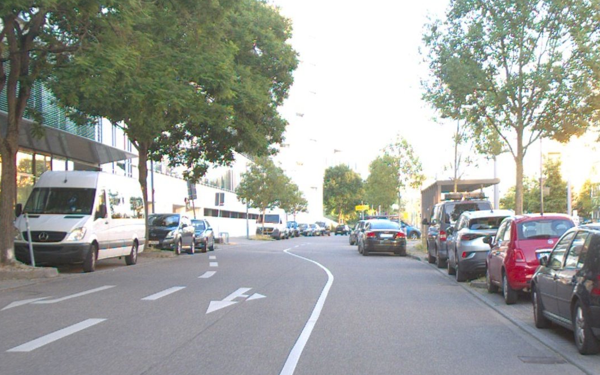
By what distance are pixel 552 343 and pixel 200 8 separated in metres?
13.9

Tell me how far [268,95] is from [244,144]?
1919 mm

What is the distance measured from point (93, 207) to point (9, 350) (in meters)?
14.6

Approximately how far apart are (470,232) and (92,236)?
9.59 meters

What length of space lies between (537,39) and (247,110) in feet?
46.8

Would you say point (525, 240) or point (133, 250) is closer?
point (525, 240)

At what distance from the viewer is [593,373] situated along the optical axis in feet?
29.1

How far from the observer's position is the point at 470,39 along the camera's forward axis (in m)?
18.3

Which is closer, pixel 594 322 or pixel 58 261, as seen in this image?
pixel 594 322

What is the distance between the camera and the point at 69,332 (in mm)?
11597

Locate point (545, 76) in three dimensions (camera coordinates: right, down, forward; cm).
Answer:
(487, -211, 1785)

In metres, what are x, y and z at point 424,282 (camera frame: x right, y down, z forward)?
(2.91, 2.11, 21.02)

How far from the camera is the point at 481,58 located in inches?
722

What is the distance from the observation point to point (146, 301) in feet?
51.7

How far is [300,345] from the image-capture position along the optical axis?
1064 centimetres

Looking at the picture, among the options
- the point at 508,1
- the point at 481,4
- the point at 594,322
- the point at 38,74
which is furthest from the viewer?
the point at 38,74

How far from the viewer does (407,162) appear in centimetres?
5976

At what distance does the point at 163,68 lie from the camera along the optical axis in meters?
20.3

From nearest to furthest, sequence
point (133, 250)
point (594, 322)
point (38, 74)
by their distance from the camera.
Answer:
point (594, 322)
point (38, 74)
point (133, 250)

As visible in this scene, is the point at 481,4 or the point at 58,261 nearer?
the point at 481,4

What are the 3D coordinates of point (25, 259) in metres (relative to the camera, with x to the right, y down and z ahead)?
(-6.74, 1.69, 23.06)

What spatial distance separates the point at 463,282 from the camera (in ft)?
68.5

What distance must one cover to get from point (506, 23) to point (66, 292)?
393 inches
